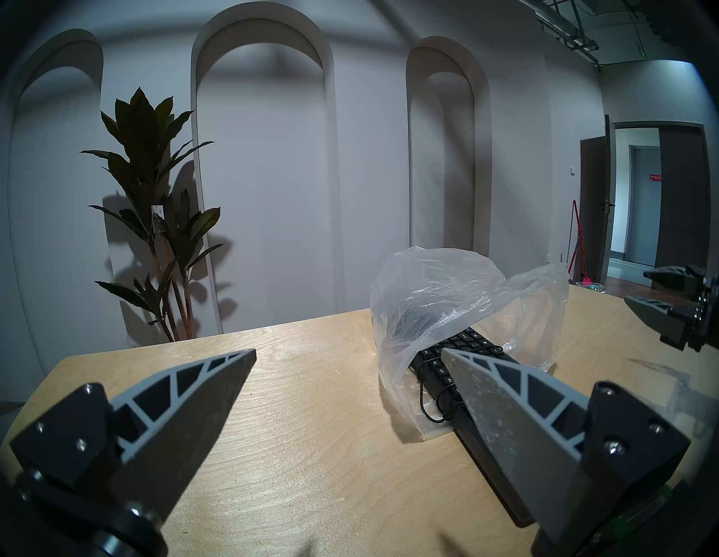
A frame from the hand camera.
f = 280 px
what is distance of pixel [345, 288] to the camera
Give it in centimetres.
181.9

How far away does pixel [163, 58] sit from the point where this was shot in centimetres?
112.0

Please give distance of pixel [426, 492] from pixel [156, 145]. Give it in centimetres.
145.3

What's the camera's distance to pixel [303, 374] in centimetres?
36.9

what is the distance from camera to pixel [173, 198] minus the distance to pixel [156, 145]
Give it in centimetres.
26.1

